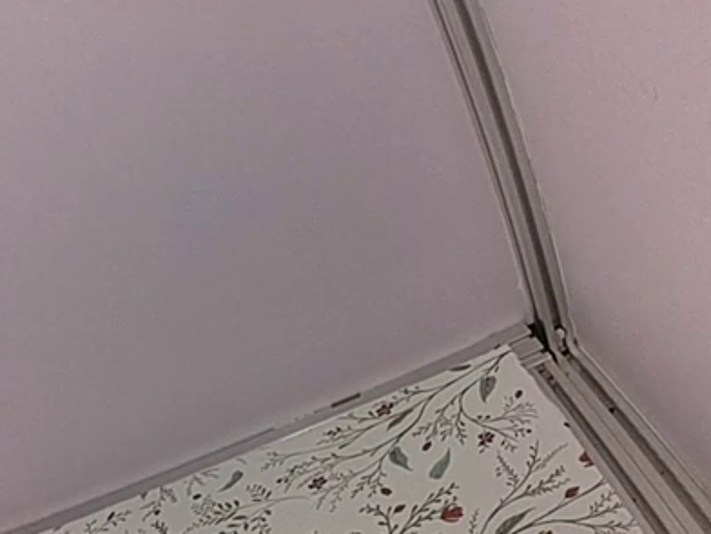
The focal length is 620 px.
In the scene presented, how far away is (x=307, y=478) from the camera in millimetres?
497

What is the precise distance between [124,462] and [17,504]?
0.499ft

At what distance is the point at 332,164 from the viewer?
513 millimetres

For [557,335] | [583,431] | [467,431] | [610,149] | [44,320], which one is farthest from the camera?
[557,335]

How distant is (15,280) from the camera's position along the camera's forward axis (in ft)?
1.64

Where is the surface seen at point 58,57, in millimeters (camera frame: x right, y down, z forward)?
(-236, -173, 442)

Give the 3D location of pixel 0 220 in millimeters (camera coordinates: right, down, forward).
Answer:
(-307, -46, 479)

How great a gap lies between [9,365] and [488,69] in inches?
20.01

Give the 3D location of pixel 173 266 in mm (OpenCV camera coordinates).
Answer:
(-158, -2, 522)

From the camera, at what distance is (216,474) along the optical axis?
544 millimetres

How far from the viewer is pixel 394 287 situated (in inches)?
22.16

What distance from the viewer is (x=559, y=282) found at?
1.802 feet

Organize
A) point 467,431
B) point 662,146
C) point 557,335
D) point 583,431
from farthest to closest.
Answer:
point 557,335 > point 467,431 > point 583,431 > point 662,146

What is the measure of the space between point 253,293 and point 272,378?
9.0 centimetres

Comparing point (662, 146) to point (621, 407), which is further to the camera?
point (621, 407)

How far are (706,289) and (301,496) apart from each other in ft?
1.14

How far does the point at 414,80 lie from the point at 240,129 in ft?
0.49

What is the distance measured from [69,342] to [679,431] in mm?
513

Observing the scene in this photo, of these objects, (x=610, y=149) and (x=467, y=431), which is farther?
(x=467, y=431)

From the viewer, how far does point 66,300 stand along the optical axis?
51.5 centimetres

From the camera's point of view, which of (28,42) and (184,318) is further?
(184,318)

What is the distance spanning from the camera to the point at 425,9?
0.48 metres

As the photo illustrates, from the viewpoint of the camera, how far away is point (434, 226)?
1.795 feet
